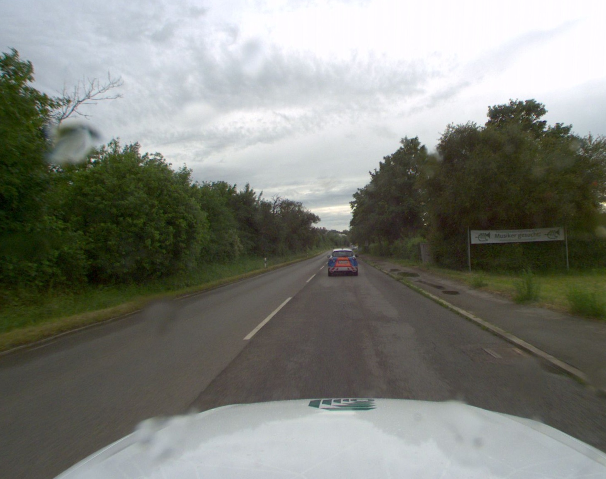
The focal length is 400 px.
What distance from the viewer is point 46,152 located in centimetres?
1226

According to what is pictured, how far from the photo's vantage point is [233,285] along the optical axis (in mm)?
21885

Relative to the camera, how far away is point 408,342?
6.43 m

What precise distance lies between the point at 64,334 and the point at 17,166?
18.9 ft

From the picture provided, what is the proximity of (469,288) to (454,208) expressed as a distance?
7.47 meters

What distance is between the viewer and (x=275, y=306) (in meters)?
11.3

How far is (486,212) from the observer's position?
19.1m

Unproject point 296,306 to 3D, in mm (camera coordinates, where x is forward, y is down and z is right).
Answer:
(11204, 1834, -140)

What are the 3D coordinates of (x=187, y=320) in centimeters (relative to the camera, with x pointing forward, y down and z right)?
(1006, 197, -276)

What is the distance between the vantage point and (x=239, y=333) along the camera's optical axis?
772 cm

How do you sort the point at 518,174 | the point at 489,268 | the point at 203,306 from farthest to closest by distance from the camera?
1. the point at 489,268
2. the point at 518,174
3. the point at 203,306

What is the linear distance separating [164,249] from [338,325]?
12.5m

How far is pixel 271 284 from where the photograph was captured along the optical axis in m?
19.9

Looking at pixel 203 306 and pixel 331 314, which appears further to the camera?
pixel 203 306

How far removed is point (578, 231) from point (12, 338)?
862 inches

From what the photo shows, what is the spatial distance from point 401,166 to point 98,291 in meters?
36.8

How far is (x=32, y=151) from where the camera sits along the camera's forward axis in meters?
13.8

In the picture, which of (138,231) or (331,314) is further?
(138,231)

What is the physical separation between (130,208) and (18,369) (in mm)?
10912

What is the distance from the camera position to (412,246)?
35.4m

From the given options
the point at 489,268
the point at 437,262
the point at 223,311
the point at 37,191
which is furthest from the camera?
the point at 437,262

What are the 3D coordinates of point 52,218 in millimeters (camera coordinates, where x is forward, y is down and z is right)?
(15422, -725, -8970)

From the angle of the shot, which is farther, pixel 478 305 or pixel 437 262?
pixel 437 262
